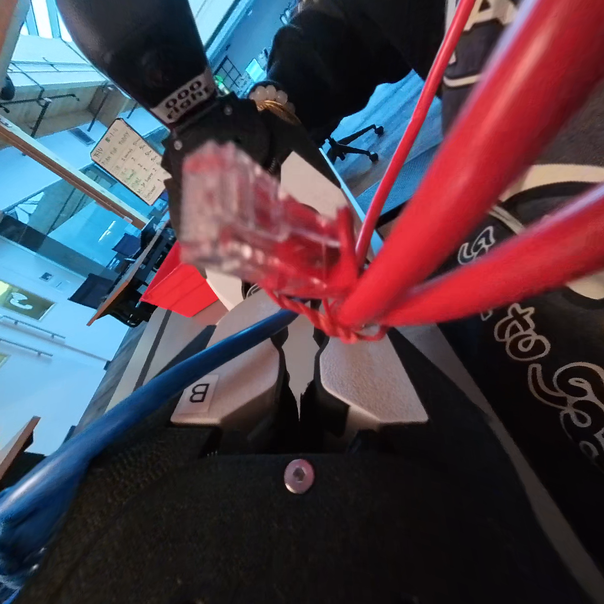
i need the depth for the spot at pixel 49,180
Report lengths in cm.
approx. 468cm
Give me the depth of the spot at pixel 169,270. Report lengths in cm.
approx. 58cm
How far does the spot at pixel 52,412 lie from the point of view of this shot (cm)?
approx. 361cm
